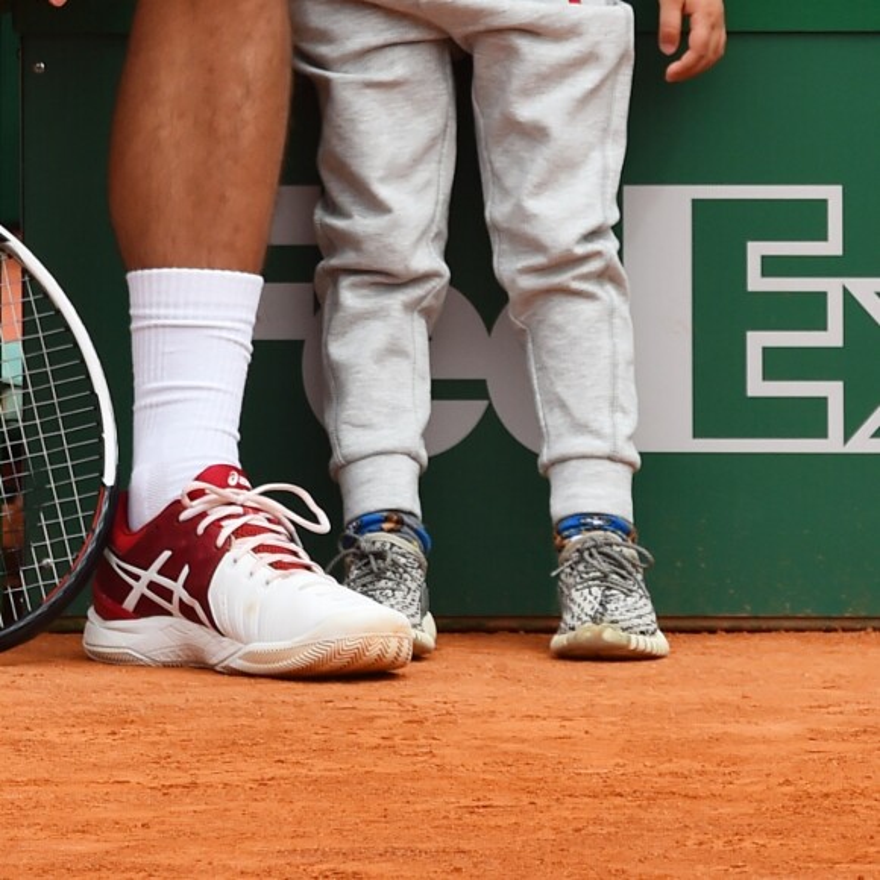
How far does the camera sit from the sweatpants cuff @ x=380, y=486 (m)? 2.33 meters
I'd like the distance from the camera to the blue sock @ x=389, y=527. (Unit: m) 2.31 meters
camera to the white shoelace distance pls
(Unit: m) 2.17 meters
